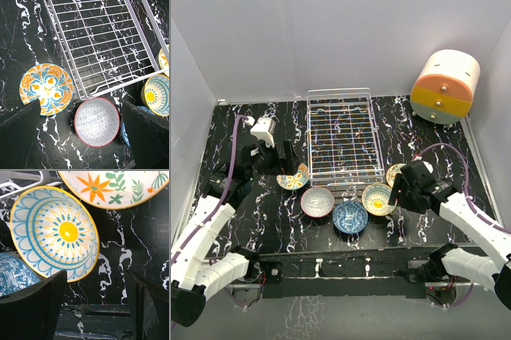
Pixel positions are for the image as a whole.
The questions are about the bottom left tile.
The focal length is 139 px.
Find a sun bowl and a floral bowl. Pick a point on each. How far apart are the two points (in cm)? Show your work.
Sun bowl: at (54, 232), depth ~ 21.5 cm
Floral bowl: at (117, 185), depth ~ 16.2 cm
Offset across the image ~ 10.4 cm
Depth offset = 21.5 - 16.2 = 5.3 cm
Distance = sqrt(offset across the image**2 + depth offset**2) = sqrt(10.4**2 + 5.3**2) = 11.7 cm
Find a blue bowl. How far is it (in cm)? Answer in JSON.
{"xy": [6, 276], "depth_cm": 26.2}
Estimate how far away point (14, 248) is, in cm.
26.5
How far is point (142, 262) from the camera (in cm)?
21.4
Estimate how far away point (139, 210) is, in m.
0.184
